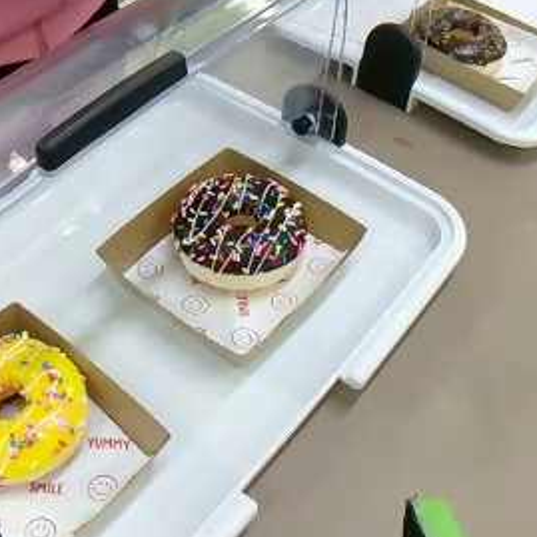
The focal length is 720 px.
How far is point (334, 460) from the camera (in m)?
0.434
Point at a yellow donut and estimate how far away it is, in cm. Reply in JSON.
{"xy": [18, 448], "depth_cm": 40.1}
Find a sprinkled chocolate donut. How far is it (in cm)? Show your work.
Location: (236, 222)
Opposite edges: (172, 232), (306, 232)
Span in the image = 306 − 172 = 134 px
Actual span ≈ 9.1 cm
Distance = focal length × actual span / span in the image = 720 × 9.1 / 134 = 48.9 cm
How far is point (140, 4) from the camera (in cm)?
40.0
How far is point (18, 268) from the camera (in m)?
0.514
